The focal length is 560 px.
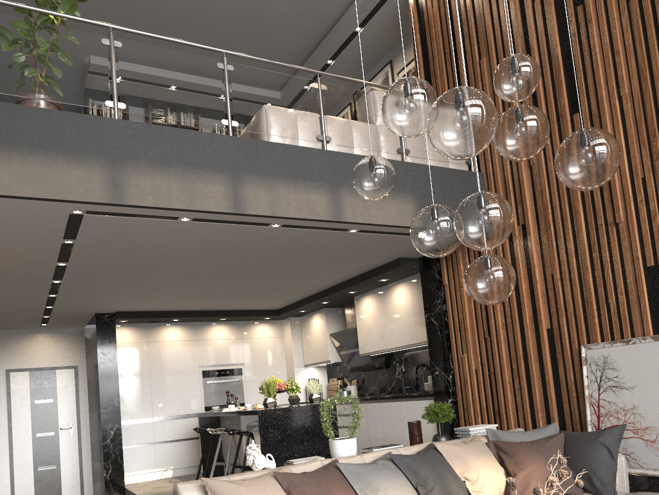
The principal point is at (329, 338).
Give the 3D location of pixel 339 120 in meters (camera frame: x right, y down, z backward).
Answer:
(0.09, -1.87, -4.84)

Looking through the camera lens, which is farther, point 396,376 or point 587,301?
point 396,376

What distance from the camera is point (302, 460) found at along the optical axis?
4090 mm

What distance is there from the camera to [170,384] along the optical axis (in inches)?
333

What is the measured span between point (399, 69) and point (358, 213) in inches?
148

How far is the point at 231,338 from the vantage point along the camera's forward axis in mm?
9020

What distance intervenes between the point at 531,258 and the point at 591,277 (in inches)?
23.8

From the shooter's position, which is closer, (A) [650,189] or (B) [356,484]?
(B) [356,484]

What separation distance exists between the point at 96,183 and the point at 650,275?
3957 mm

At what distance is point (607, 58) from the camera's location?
14.2 ft

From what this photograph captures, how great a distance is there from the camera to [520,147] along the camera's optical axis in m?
2.43

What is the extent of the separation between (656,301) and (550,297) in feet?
3.01

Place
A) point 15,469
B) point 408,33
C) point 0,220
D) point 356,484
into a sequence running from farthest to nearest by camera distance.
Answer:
point 15,469 > point 408,33 > point 0,220 > point 356,484

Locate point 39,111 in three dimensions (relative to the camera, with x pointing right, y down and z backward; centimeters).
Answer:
(-186, -146, -361)

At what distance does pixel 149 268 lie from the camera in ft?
18.3

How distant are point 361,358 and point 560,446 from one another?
415 centimetres

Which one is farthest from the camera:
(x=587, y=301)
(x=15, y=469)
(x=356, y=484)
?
(x=15, y=469)

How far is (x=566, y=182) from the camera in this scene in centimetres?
223

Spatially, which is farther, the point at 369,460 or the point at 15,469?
the point at 15,469

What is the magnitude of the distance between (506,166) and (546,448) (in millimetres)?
2658

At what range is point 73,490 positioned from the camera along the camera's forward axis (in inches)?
338

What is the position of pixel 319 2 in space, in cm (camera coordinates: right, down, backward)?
(-12, -408, -683)

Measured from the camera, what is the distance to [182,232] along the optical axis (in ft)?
14.9
